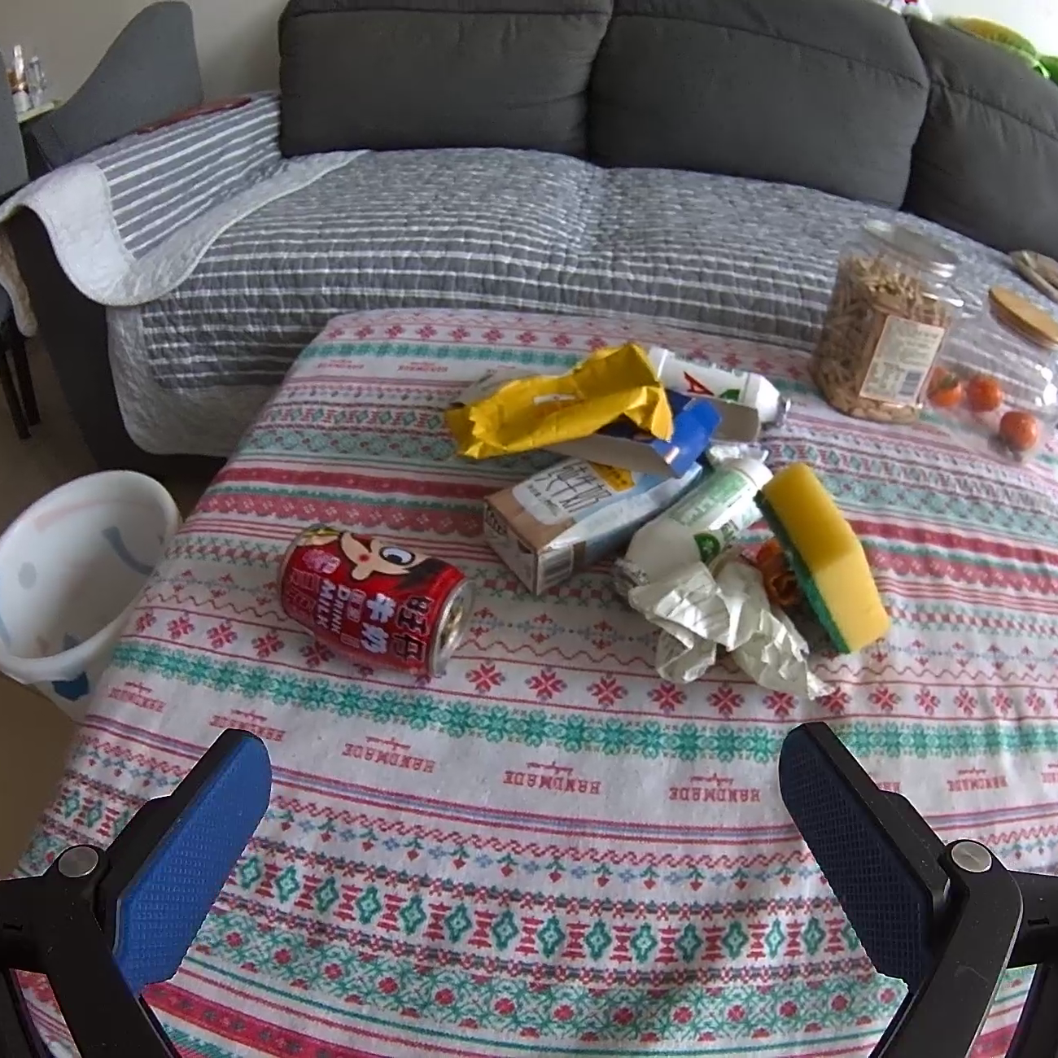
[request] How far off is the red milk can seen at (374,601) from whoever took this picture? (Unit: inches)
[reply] 10.1 in.
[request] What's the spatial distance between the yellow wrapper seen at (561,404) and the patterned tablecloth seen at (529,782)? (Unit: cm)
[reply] 20.5 cm.
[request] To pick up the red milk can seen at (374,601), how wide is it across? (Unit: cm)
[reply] 6.1 cm.
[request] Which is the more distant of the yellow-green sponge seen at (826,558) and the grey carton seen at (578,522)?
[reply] The grey carton.
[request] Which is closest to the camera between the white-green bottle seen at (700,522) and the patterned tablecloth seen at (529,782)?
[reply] The patterned tablecloth.
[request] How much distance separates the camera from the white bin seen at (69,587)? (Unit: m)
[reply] 0.412 m.
